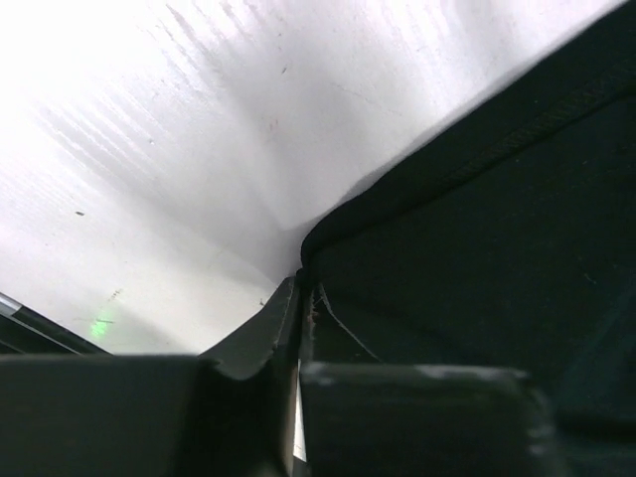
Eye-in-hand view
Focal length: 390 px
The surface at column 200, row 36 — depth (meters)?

approx. 0.095 m

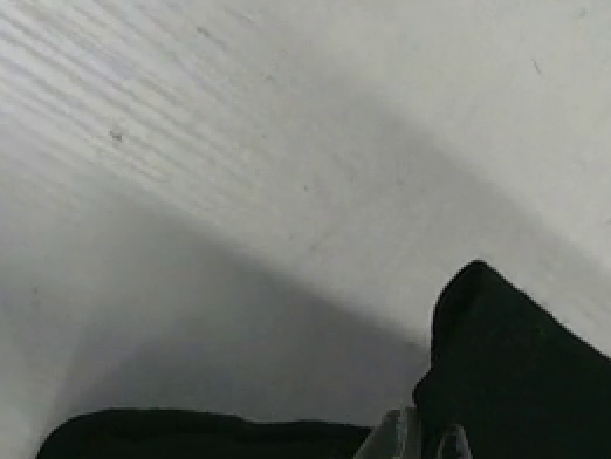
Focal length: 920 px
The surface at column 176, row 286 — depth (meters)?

approx. 0.267 m

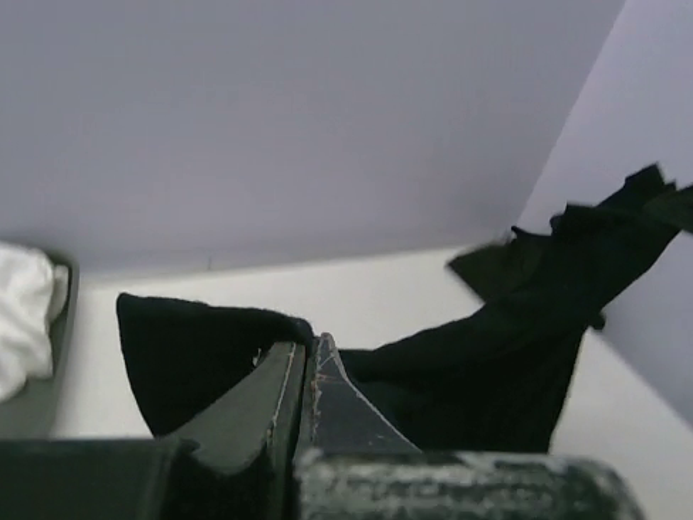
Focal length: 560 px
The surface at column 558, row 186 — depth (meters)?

approx. 1.150 m

